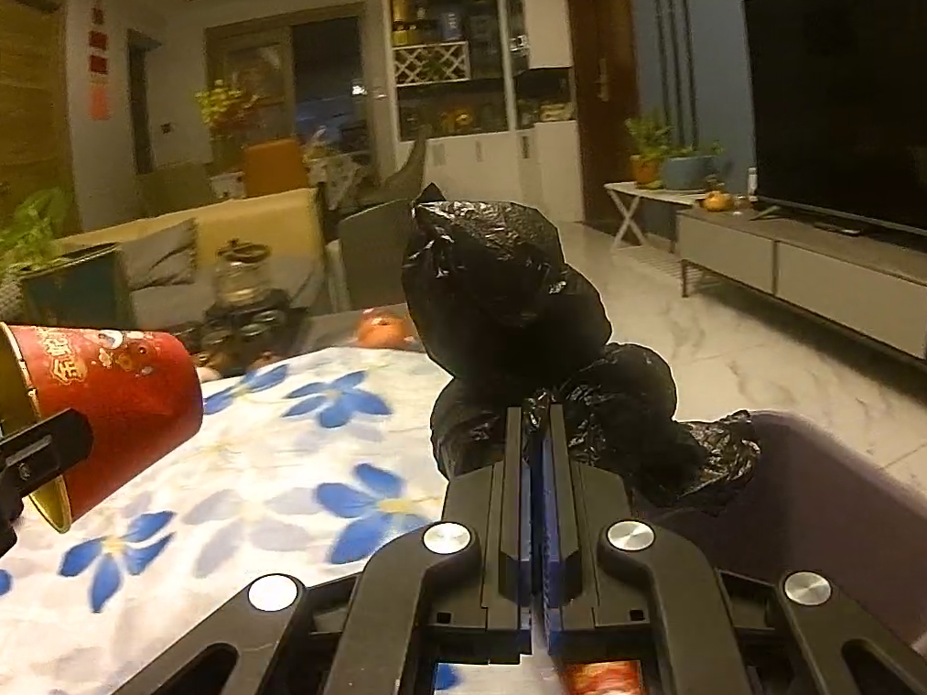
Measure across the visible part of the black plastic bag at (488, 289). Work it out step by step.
Real size ~ 4.3 cm
Edge pixels: (420, 335), (559, 243)
Apparent size = sqrt((559 - 420)**2 + (335 - 243)**2) = 167 px
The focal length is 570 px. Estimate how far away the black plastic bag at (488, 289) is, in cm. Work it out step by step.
Depth = focal length * real size / apparent size = 570 * 4.3 / 167 = 14.7 cm
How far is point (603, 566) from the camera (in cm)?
7.7
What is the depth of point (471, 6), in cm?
465.9
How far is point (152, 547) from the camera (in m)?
0.265
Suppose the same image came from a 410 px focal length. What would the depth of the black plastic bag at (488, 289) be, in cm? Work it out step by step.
Depth = focal length * real size / apparent size = 410 * 4.3 / 167 = 10.6 cm
